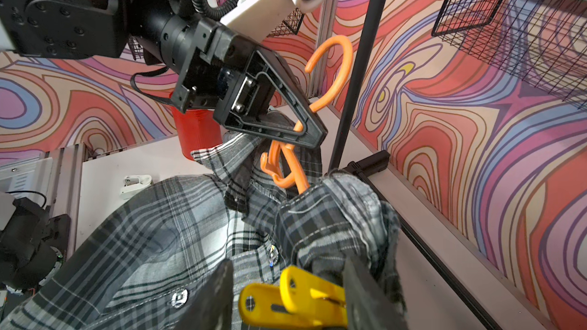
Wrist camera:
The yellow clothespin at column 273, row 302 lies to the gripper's left.
